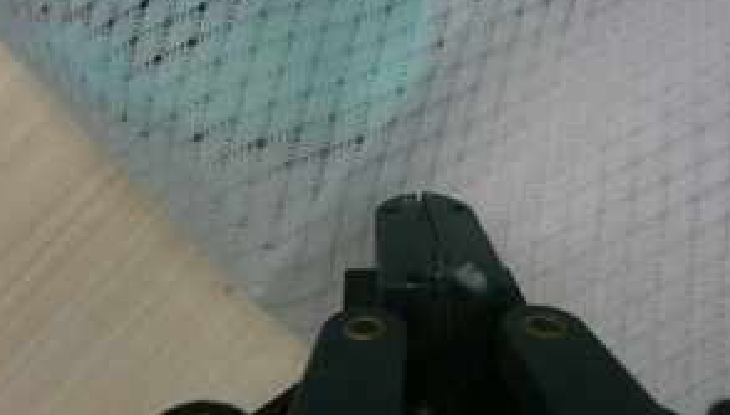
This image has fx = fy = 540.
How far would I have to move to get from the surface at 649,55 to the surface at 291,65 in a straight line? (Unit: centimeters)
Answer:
9.5 cm
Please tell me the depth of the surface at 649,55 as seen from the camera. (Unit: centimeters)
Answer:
14.0 cm
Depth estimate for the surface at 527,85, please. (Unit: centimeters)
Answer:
14.1 cm
